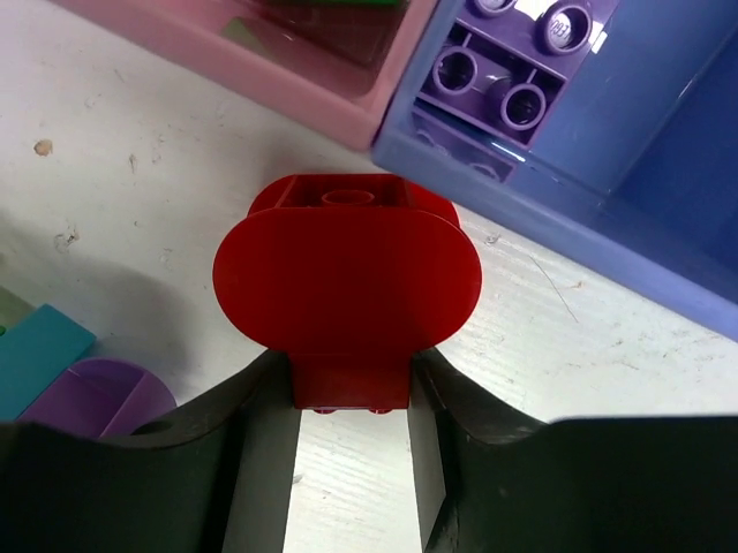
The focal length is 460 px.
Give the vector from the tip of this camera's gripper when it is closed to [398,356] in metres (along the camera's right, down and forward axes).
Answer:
(0.012, 0.001, -0.030)

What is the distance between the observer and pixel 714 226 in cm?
9.4

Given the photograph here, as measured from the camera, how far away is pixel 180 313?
0.15 metres

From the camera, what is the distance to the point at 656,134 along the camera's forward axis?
11.8 cm

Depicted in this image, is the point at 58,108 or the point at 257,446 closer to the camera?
the point at 257,446

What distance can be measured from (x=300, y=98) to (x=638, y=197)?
0.10m

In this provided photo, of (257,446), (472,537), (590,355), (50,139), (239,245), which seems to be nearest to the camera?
(472,537)

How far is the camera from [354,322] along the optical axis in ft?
0.37

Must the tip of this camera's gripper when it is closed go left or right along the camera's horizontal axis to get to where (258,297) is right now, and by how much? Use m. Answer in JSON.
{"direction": "left", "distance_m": 0.022}

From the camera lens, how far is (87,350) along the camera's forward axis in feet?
0.49

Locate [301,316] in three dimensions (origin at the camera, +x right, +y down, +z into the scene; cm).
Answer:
(-1.7, 0.9, 11.2)

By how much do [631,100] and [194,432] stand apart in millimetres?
125

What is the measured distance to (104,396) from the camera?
0.441ft

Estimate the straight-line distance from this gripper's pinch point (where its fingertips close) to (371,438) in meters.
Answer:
0.05

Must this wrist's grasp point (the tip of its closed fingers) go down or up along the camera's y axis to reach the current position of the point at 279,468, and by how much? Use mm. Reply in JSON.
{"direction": "down", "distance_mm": 23}

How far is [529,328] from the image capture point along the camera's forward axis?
5.93 inches

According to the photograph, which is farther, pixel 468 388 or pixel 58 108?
pixel 58 108

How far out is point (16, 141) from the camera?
0.12 metres

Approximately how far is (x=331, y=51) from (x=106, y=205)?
79 millimetres

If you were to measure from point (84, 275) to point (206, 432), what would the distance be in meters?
0.10

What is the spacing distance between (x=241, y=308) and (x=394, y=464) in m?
0.10

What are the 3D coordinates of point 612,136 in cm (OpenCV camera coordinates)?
(6.4, -3.8, 11.9)

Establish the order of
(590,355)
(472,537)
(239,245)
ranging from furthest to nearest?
(590,355), (239,245), (472,537)

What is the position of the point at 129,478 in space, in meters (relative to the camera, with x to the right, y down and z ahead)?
(-0.025, 0.020, 0.046)

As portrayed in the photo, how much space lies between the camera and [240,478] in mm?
73

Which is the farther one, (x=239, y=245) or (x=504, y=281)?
(x=504, y=281)

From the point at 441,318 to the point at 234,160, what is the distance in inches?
2.80
